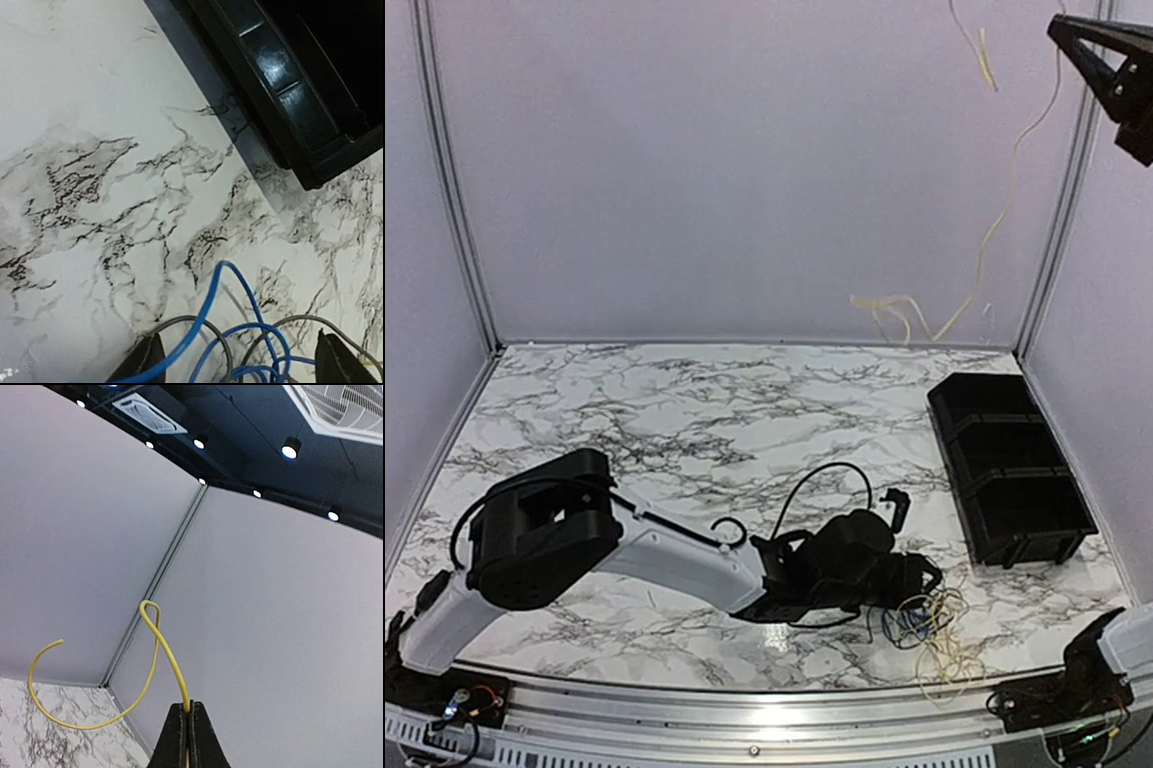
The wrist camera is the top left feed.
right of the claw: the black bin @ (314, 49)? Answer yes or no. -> yes
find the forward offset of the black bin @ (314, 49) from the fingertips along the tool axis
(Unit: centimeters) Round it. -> Around 24 cm forward.
